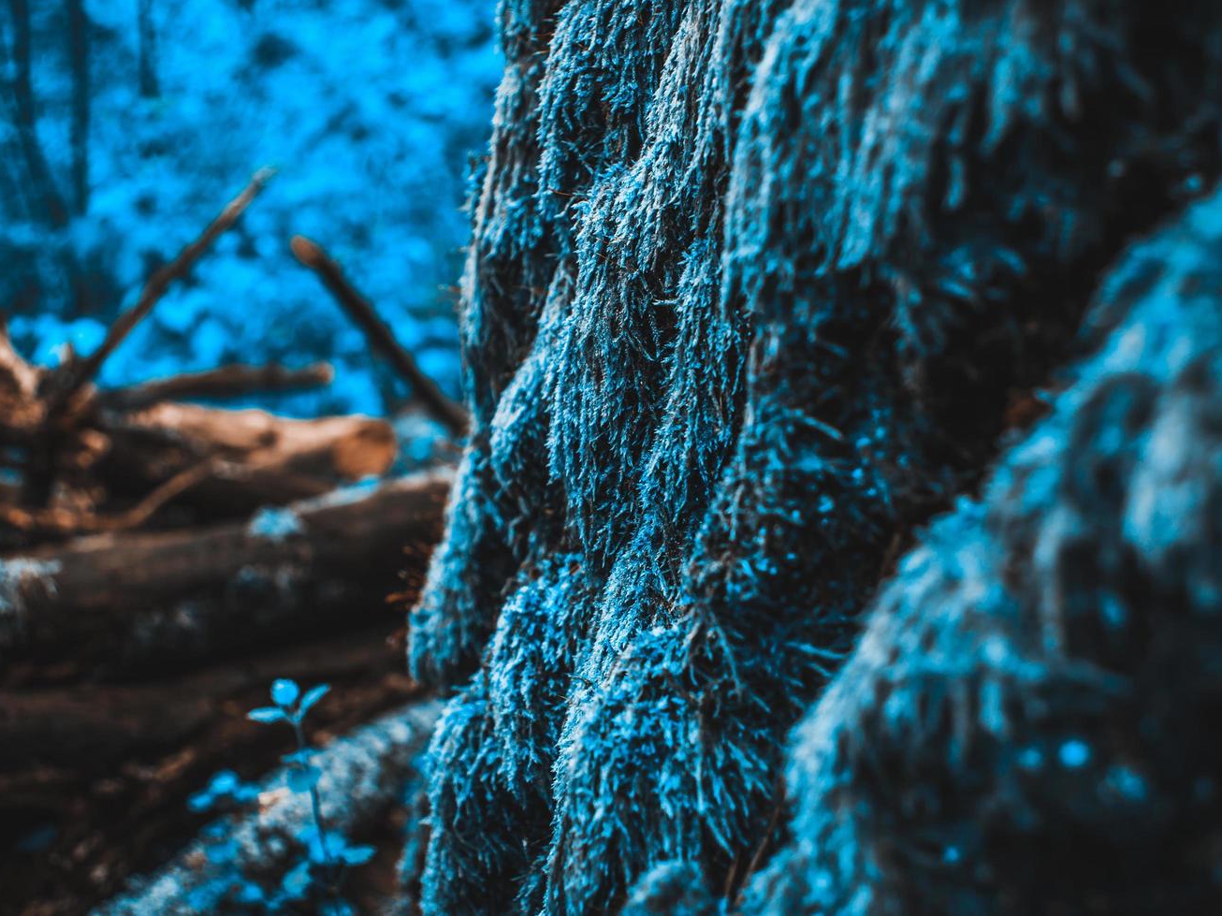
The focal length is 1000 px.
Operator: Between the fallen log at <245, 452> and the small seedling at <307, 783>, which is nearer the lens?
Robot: the small seedling
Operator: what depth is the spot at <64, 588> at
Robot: approximately 160.4cm
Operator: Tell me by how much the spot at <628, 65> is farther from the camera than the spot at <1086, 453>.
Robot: approximately 33.3cm
